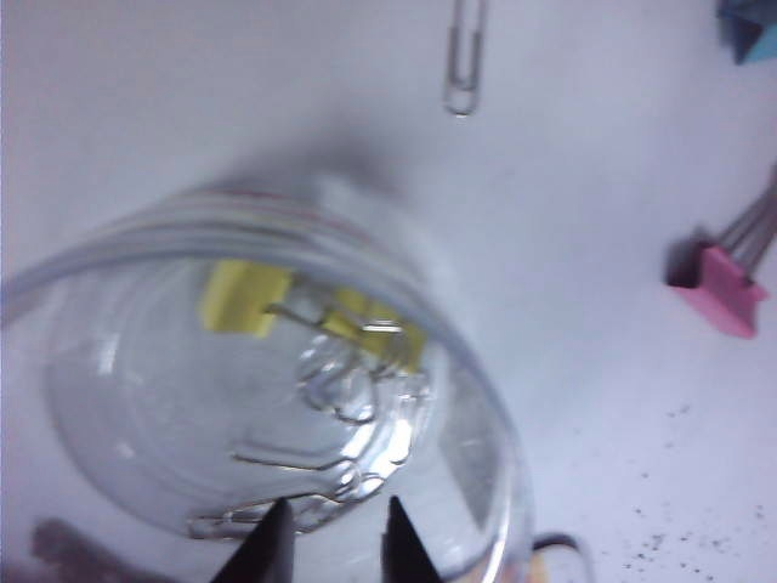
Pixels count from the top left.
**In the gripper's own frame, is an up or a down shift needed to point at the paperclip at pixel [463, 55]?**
up

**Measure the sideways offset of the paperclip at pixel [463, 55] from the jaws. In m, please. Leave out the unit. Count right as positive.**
+0.023

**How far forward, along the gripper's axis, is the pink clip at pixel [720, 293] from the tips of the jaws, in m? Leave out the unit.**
0.066

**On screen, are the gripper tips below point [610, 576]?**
no

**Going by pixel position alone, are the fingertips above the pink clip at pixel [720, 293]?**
no

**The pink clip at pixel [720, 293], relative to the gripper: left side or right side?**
right

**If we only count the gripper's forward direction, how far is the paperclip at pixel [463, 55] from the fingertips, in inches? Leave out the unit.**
3.2

